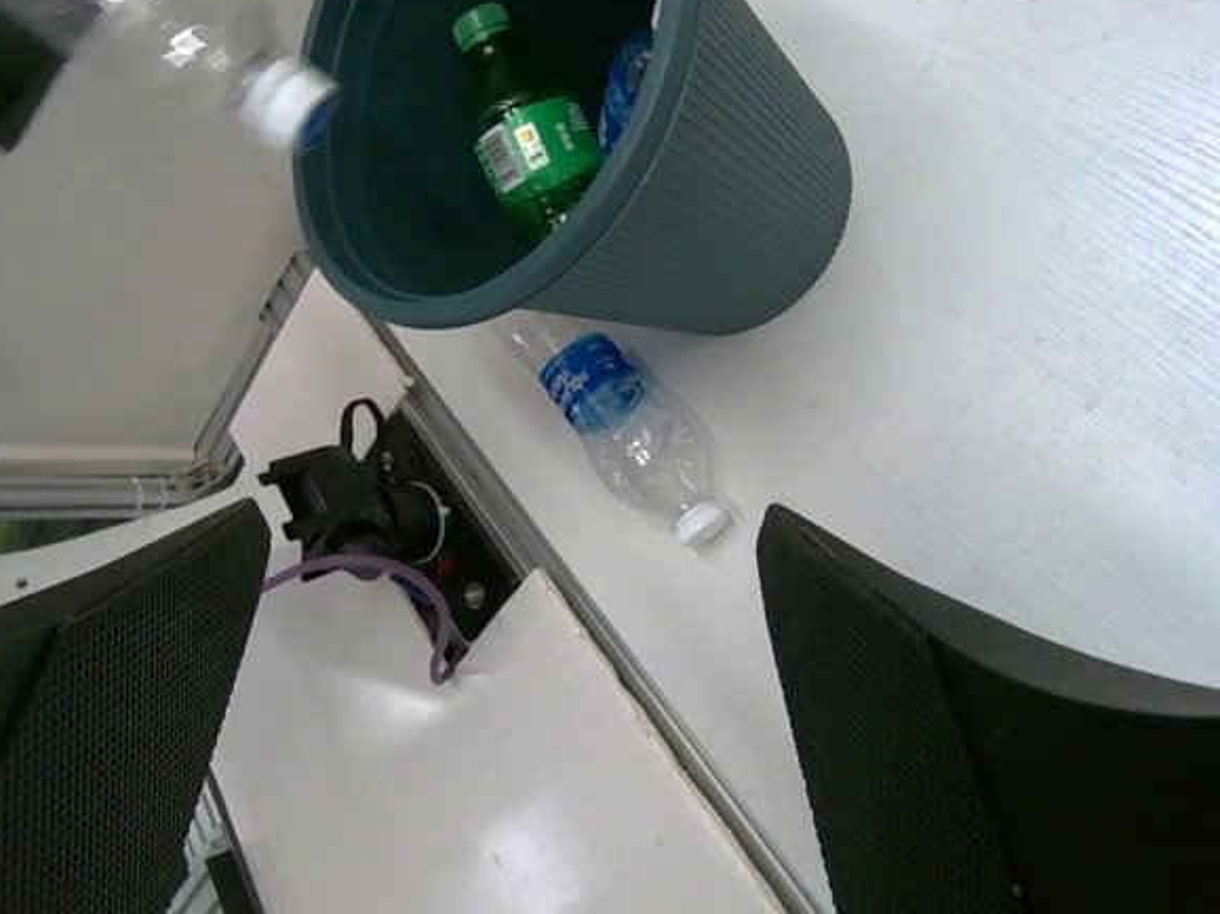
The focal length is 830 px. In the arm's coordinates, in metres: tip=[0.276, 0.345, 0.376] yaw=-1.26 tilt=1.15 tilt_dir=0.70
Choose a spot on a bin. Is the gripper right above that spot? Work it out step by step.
Bin: at (706, 224)
Spot straight below the gripper: (985, 523)
Error right in the image ≈ -0.066 m
Error up in the image ≈ 0.125 m
Image right, in the arm's axes = (cos(yaw), sin(yaw)) = (cos(-1.26), sin(-1.26)) = (0.306, -0.952)
Image up, in the arm's axes = (-sin(yaw), cos(yaw)) = (0.952, 0.306)
Move = error right * image right + error up * image up = -0.066 * (0.306, -0.952) + 0.125 * (0.952, 0.306) = (0.099, 0.101) m
New position = tip + move = (0.276, 0.345) + (0.099, 0.101) = (0.375, 0.446) m
Distance to move = sqrt(0.099^2 + 0.101^2) = 0.141 m
Lined up (within 0.02 m)? 0.141 >= 0.02, so no
